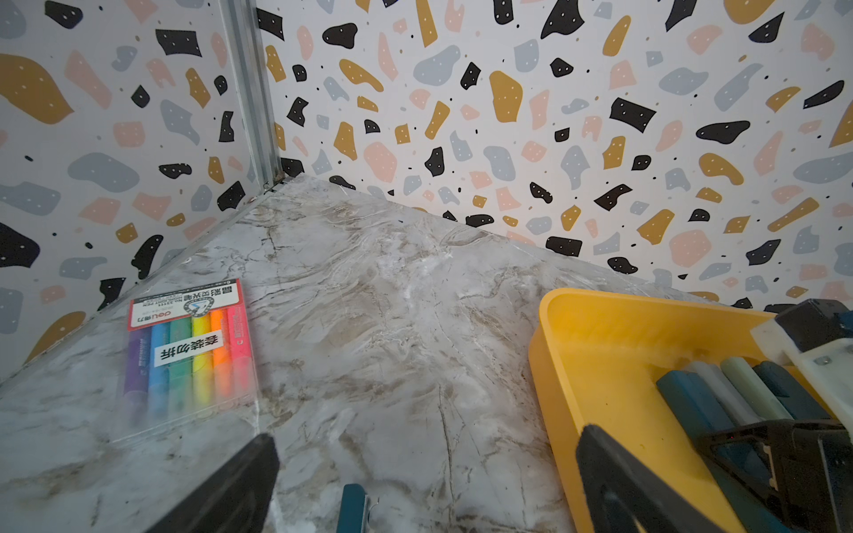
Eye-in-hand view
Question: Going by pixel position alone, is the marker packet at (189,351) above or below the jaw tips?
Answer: above

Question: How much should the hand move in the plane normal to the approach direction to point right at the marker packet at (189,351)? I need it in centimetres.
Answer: left 20.0 centimetres and down 8.2 centimetres

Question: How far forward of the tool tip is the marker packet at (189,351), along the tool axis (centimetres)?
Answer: 14.1 centimetres

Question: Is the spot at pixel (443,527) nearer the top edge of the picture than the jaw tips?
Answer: no

